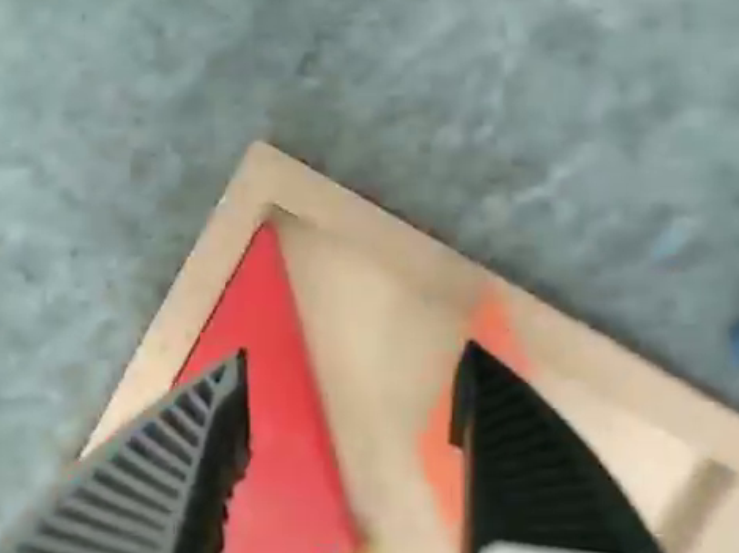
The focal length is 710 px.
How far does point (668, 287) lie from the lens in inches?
5.75

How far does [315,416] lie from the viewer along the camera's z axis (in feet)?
0.472

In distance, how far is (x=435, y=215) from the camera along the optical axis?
148mm

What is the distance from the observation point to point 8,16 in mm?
150

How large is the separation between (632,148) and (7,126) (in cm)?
13.2

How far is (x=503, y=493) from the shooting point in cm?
9.0

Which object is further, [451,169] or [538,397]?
[451,169]

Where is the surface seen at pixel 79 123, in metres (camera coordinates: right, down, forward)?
(-0.063, -0.033, 0.151)

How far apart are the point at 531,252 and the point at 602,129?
0.028m

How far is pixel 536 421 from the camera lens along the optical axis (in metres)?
0.104

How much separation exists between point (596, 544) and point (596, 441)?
0.069 metres

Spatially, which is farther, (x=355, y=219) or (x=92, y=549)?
(x=355, y=219)

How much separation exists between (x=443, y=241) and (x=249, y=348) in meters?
0.045

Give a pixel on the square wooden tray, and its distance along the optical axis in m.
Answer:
[344, 218], 0.141 m

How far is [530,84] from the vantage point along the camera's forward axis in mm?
144

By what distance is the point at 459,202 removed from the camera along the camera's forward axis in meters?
0.147

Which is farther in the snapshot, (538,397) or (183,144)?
(183,144)

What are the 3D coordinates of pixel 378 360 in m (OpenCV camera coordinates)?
(0.002, 0.017, 0.148)

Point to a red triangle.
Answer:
[279,430]
